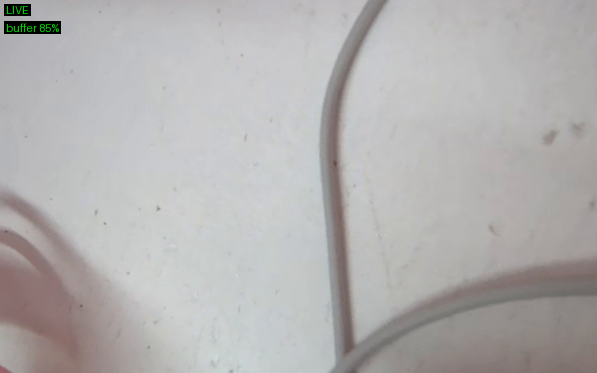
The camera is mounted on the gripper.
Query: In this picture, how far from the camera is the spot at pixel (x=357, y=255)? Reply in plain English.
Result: The depth is 0.128 metres.
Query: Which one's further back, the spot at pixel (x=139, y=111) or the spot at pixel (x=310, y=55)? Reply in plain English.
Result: The spot at pixel (x=139, y=111).
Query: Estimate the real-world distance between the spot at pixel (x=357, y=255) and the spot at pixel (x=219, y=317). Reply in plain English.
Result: ~0.050 metres
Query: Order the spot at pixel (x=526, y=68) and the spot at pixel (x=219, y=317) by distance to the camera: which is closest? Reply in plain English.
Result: The spot at pixel (x=526, y=68), by the look of it.
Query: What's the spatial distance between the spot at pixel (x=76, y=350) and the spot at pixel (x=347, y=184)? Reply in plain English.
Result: 0.127 metres or so.
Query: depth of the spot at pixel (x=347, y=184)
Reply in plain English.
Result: 0.134 metres or so.
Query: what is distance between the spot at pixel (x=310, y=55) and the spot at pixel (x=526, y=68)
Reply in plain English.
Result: Close to 0.061 metres.
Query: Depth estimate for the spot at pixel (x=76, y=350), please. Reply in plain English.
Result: Approximately 0.180 metres.
